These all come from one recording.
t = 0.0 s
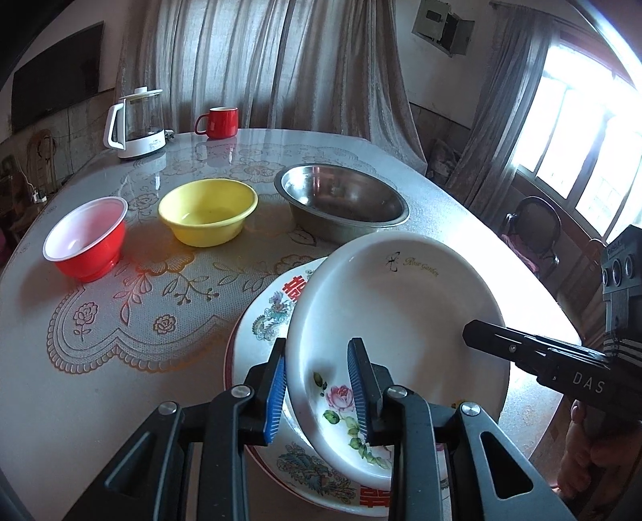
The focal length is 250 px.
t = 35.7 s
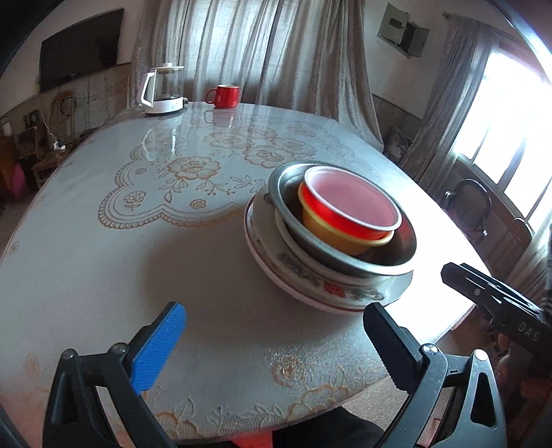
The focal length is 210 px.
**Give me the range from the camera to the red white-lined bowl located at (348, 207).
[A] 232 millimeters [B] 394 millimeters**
[A] 232 millimeters

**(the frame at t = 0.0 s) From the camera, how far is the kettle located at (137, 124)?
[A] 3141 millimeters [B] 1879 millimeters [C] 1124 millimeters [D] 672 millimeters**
[C] 1124 millimeters

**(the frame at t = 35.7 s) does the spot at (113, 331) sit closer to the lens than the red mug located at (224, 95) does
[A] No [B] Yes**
[B] Yes

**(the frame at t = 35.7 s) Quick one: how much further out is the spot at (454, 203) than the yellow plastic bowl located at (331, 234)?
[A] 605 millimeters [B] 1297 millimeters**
[B] 1297 millimeters

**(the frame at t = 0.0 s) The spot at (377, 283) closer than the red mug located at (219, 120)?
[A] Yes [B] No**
[A] Yes

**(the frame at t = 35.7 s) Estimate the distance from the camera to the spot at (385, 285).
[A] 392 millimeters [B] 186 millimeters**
[B] 186 millimeters

